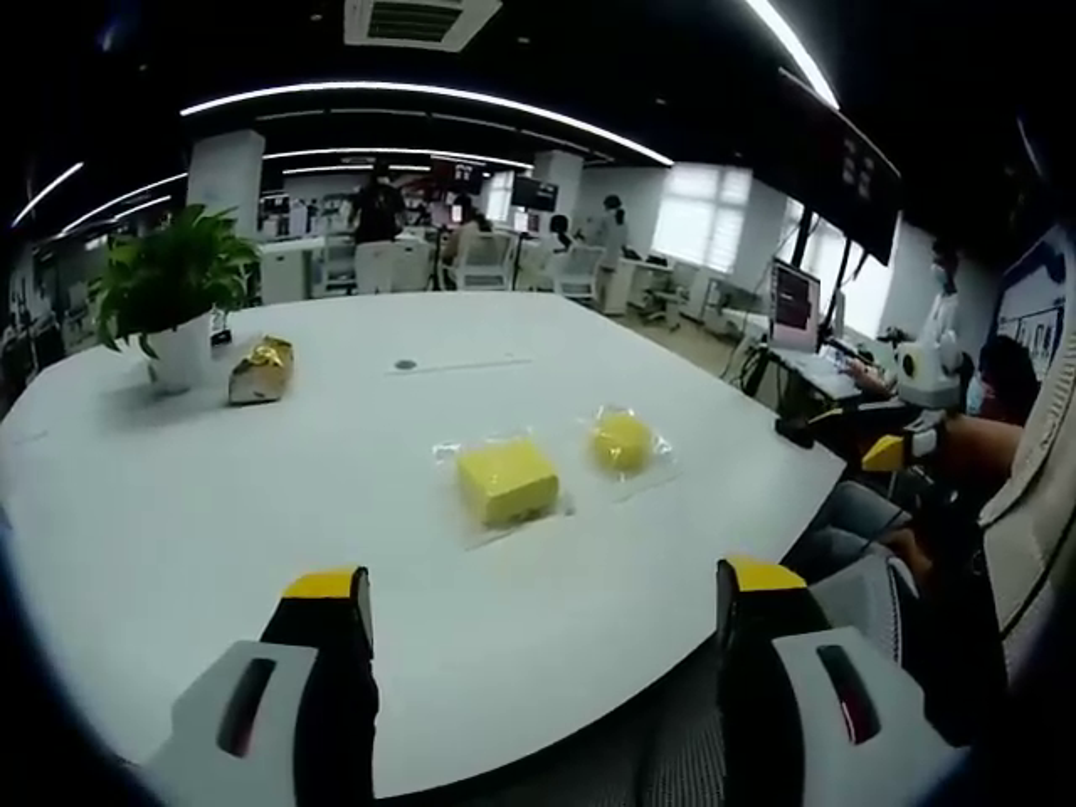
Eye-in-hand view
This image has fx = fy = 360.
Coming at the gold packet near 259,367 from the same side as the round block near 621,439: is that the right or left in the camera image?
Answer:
right
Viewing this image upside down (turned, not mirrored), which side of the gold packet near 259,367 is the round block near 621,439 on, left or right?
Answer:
left
